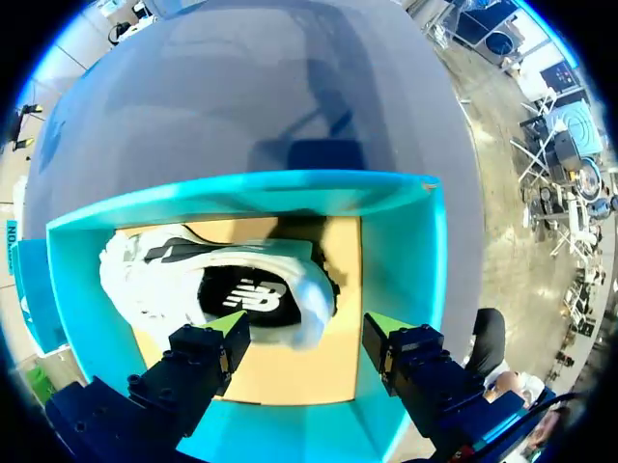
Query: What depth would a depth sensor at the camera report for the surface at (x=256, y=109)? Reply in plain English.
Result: Roughly 22.3 cm.
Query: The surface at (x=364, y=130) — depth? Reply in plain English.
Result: It's about 23.3 cm away.
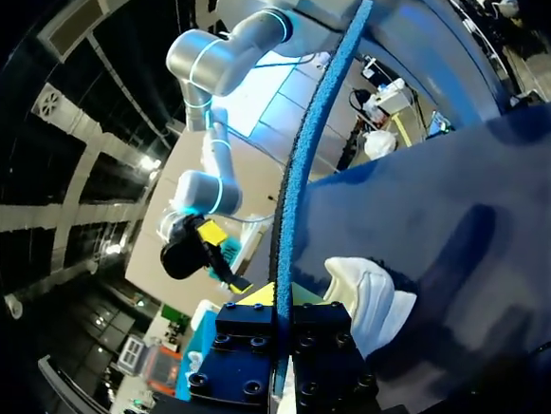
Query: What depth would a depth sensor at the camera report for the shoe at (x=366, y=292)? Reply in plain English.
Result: Roughly 18.3 cm.
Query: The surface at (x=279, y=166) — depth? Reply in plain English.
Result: It's about 223.6 cm away.
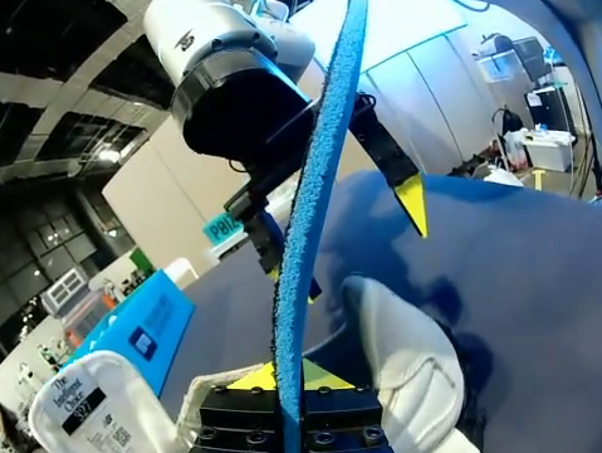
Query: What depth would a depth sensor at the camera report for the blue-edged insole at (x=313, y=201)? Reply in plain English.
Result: Roughly 7.3 cm.
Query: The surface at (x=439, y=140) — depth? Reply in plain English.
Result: It's about 206.7 cm away.
